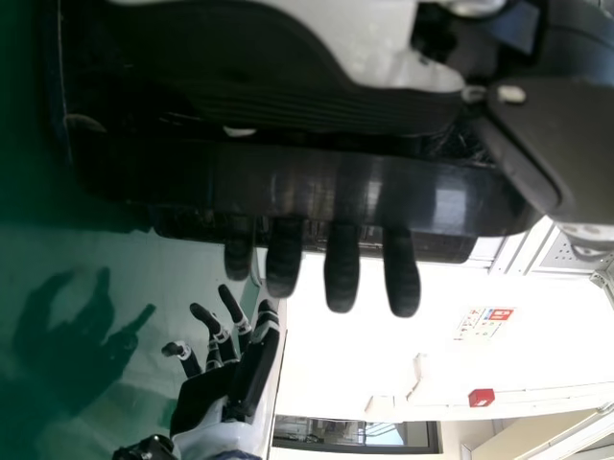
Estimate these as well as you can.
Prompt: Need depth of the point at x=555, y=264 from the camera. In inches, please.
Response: I'd estimate 32 inches.

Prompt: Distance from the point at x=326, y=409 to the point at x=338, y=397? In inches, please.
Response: About 3 inches apart.

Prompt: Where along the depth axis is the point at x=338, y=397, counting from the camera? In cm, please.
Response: It's about 125 centimetres away.

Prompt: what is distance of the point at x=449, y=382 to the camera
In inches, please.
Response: The point at x=449, y=382 sits about 45 inches away.

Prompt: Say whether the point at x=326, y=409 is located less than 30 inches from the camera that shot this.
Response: No

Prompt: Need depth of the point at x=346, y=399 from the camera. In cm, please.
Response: About 124 centimetres.

